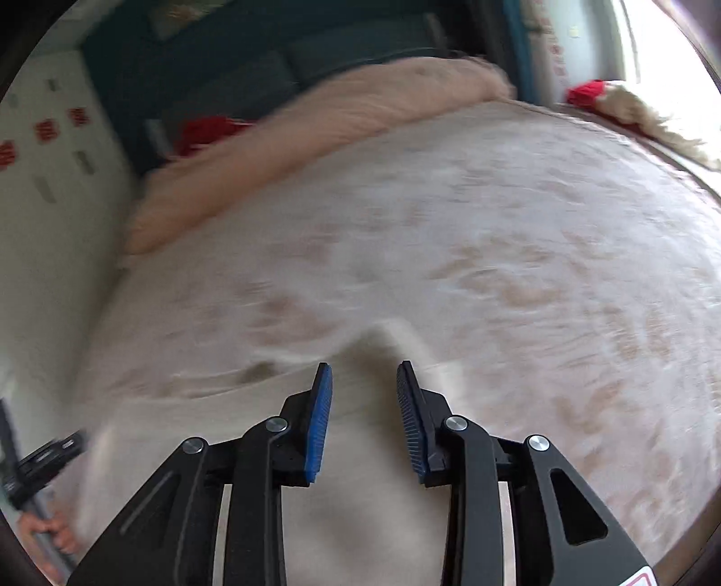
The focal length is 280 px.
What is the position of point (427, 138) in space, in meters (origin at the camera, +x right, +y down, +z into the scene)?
(0.176, -0.449, 0.654)

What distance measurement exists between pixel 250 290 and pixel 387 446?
29.9 centimetres

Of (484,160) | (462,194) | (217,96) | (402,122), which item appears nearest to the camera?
(462,194)

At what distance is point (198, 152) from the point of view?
908mm

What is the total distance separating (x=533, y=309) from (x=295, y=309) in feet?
0.853

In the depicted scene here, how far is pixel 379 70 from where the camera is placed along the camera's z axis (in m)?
0.905

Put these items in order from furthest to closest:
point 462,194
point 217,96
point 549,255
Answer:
point 217,96, point 462,194, point 549,255

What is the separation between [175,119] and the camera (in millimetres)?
1151

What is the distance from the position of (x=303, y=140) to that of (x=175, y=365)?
2.479 feet

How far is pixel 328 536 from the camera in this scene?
0.140 metres

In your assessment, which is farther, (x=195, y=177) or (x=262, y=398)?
(x=195, y=177)

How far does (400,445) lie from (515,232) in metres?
0.283

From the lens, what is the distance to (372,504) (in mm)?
150

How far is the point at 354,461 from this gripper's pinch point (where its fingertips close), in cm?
9.0

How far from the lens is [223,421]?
0.233m

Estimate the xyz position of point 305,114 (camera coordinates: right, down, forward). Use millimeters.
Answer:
(-196, -641, 783)

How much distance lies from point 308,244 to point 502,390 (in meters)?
0.339

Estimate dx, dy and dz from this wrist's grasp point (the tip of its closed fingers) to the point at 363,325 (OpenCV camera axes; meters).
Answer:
(0.000, -0.014, 0.151)

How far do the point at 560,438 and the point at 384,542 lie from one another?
0.462ft

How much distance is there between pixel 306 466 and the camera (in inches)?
2.64

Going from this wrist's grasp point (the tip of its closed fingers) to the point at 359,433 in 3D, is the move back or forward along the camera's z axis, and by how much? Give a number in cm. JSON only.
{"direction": "forward", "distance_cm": 6.1}

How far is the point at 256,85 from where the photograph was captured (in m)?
1.157

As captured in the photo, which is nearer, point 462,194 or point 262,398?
point 262,398

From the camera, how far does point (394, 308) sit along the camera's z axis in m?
0.283

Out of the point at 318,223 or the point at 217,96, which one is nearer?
the point at 318,223

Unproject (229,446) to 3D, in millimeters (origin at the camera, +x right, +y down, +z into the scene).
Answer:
(-41, 45, 71)

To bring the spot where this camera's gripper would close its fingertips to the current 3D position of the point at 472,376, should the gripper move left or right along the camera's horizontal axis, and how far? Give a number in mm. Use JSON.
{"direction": "right", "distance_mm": 87}
